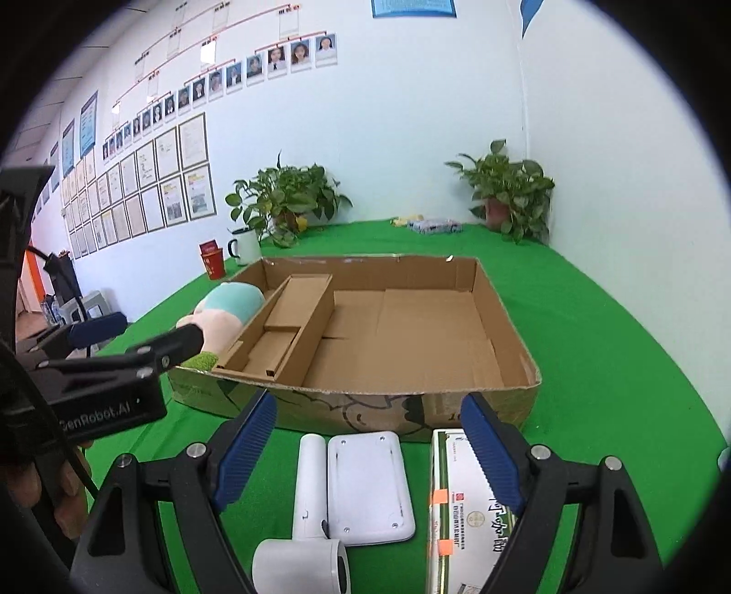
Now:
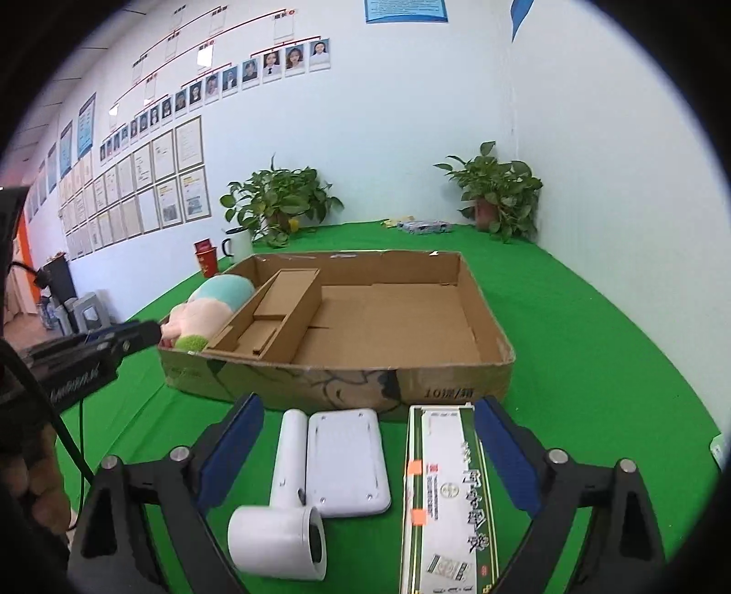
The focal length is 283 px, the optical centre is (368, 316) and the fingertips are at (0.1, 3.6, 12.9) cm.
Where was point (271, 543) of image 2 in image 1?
[299, 578]
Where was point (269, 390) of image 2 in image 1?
[286, 411]
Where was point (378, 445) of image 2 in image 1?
[401, 469]
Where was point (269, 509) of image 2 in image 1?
[294, 542]
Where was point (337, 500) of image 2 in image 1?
[362, 528]
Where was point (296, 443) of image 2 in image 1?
[317, 472]
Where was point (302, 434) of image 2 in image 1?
[322, 461]
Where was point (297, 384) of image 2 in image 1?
[315, 407]
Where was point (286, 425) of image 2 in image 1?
[305, 452]
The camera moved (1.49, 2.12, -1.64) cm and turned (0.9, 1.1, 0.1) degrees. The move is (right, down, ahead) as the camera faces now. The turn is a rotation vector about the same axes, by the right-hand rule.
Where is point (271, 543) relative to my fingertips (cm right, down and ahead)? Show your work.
Match in image 1: (299, 578)
Lens distortion: too large to triangulate
Depth ~ 11.8 cm
Right of the camera ~ -5.7 cm
Down from the camera ~ 13.3 cm
Offset = (right, down, depth) - fingertips = (-5.7, 13.3, 11.8) - (0.1, 3.6, 12.9) = (-5.8, 9.7, -1.1) cm
Is that point where the fingertips would close? no
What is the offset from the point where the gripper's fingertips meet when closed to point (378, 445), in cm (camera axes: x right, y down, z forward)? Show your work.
Match in image 1: (401, 469)
Lens distortion: too large to triangulate
Depth ~ 21.9 cm
Right of the camera ~ 0.8 cm
Down from the camera ~ 10.8 cm
Offset = (right, down, depth) - fingertips = (0.8, 10.8, 21.9) - (0.1, 3.6, 12.9) = (0.7, 7.2, 9.0) cm
Is that point where the fingertips would close? no
